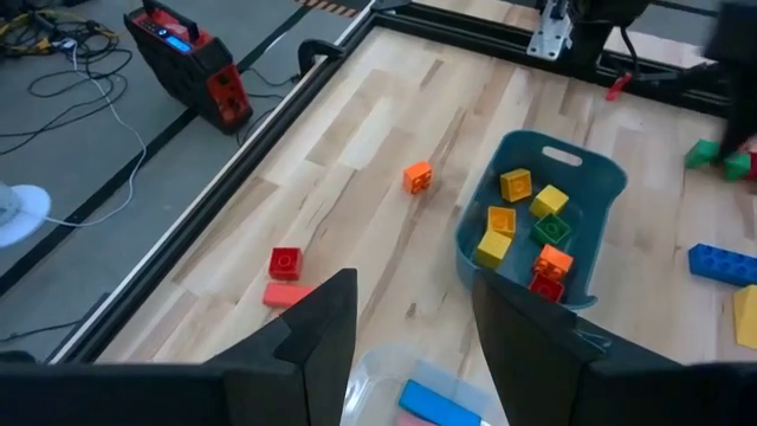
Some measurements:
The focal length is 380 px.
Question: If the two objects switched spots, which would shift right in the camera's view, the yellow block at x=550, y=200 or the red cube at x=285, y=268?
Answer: the red cube

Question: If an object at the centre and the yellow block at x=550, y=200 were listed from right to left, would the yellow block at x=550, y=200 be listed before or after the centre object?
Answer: before

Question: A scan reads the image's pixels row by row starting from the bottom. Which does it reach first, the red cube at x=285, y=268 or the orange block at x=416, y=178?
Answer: the red cube

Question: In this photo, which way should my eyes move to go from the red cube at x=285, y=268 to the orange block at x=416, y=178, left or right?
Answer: right

